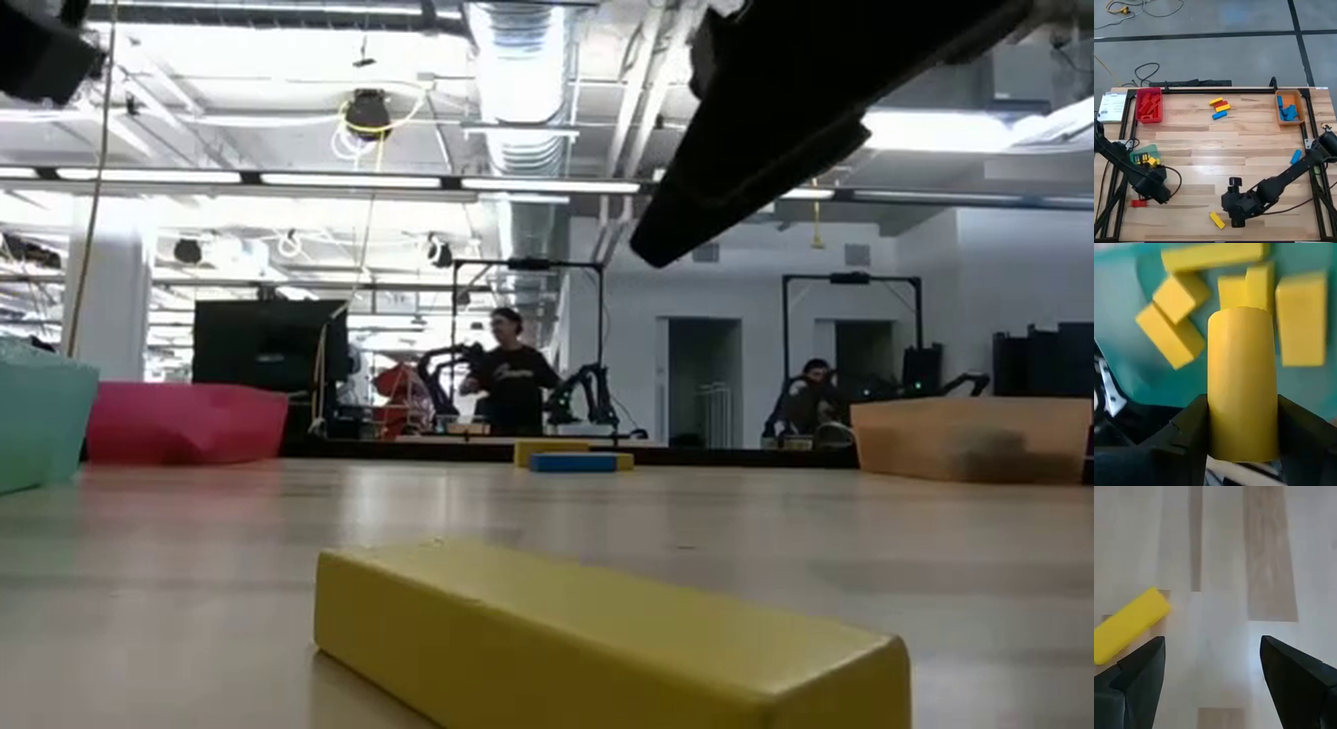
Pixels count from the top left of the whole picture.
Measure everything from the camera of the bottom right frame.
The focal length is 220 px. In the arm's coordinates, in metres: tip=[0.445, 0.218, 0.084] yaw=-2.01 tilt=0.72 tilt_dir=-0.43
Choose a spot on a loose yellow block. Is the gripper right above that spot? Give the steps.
Loose yellow block: at (1126, 625)
Going straight down, the gripper lands at: (1204, 664)
Offset right in the picture ≈ -0.064 m
Offset up in the picture ≈ 0.028 m
Picture right, in the arm's axes = (cos(yaw), sin(yaw)) = (cos(-2.01), sin(-2.01)) = (-0.425, -0.905)
Picture up, in the arm's axes = (-sin(yaw), cos(yaw)) = (0.905, -0.425)
Move = offset right * picture right + offset up * picture up = -0.064 * (-0.425, -0.905) + 0.028 * (0.905, -0.425) = (0.053, 0.046) m
Target = tip + move = (0.445, 0.218) + (0.053, 0.046) = (0.498, 0.264) m
Length of the move = sqrt(0.053^2 + 0.046^2) = 0.070 m
Lined up (within 0.02 m)? 0.070 >= 0.02, so no
